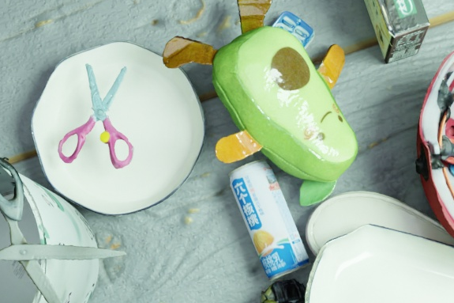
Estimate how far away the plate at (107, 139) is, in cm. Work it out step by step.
Edge pixels: (30, 128), (204, 128)
True size across the view: about 20.7 cm
Apparent size = 204 - 30 = 174 px
Focal length: about 720 px
Distance from the camera = focal length * true size / apparent size = 720 * 20.7 / 174 = 85.7 cm
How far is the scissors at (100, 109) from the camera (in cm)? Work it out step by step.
Edge pixels: (123, 67), (123, 167)
True size across the view: about 11.6 cm
Apparent size = 167 - 67 = 100 px
Distance from the camera = focal length * true size / apparent size = 720 * 11.6 / 100 = 83.5 cm
